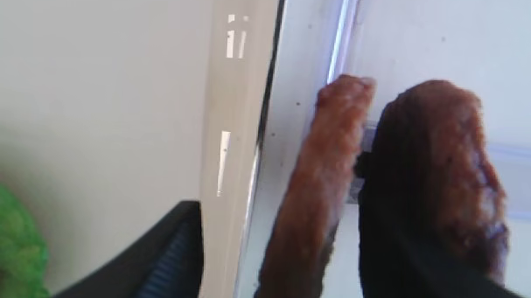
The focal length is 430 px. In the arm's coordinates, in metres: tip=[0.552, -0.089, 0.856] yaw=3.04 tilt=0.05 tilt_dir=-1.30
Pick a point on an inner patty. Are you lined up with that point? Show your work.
Inner patty: at (306, 225)
Where the gripper would land: (280, 228)
Gap right in the picture ~ 0.007 m
Gap up in the picture ~ 0.014 m
Picture right, in the arm's axes = (cos(yaw), sin(yaw)) = (cos(3.04), sin(3.04)) = (-0.995, 0.101)
Picture up, in the arm's axes = (-sin(yaw), cos(yaw)) = (-0.101, -0.995)
Move = gap right * picture right + gap up * picture up = 0.007 * (-0.995, 0.101) + 0.014 * (-0.101, -0.995) = (-0.008, -0.013) m
New position = tip + move = (0.552, -0.089) + (-0.008, -0.013) = (0.544, -0.102) m
Length of the move = sqrt((-0.008)**2 + (-0.013)**2) = 0.015 m
Lined up (within 0.02 m)? 0.015 < 0.02, so yes
